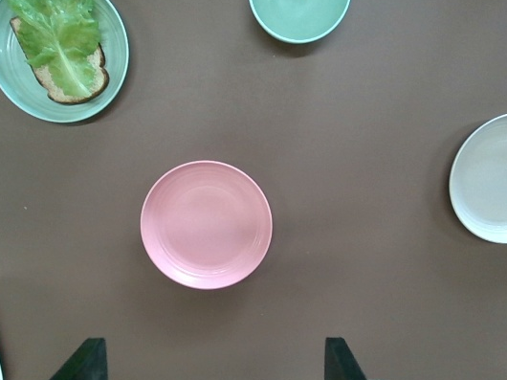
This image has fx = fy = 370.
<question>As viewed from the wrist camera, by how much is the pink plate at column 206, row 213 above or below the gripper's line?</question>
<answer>1.4 centimeters up</answer>
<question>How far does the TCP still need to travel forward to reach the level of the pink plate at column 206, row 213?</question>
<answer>41.7 centimeters</answer>
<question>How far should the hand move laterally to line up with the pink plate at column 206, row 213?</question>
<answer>4.4 centimeters to the left</answer>
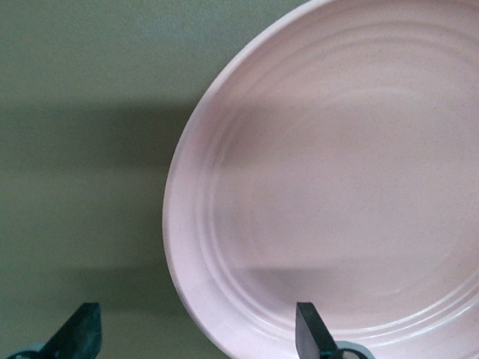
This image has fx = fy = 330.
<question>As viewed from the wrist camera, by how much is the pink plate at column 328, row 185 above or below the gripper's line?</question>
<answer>6.2 centimeters up</answer>
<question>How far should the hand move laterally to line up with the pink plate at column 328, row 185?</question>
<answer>6.3 centimeters to the right</answer>
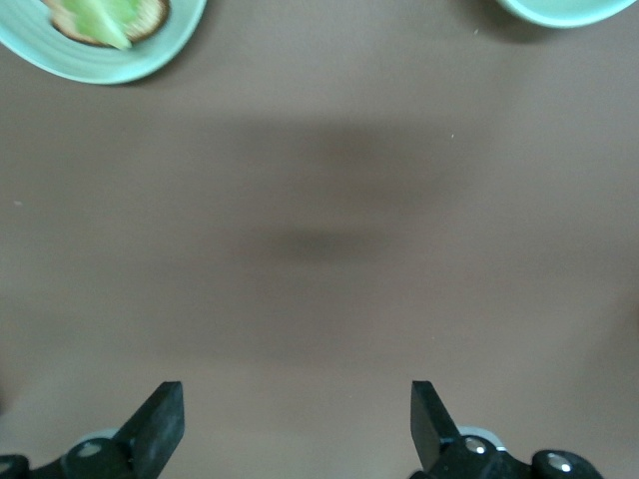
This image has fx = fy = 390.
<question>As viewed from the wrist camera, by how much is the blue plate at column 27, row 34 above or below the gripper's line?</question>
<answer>21.5 centimeters up</answer>
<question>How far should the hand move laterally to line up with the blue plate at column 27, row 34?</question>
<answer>22.4 centimeters to the left</answer>
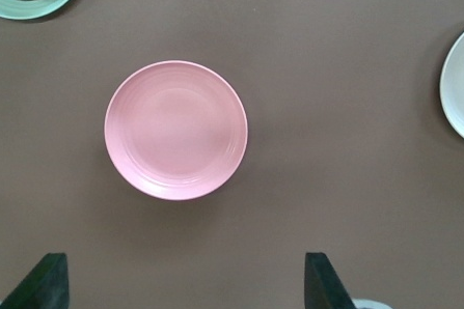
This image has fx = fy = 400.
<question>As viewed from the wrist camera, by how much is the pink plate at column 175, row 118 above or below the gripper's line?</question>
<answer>1.4 centimeters up</answer>
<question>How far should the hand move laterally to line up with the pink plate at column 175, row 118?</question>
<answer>4.3 centimeters to the left</answer>
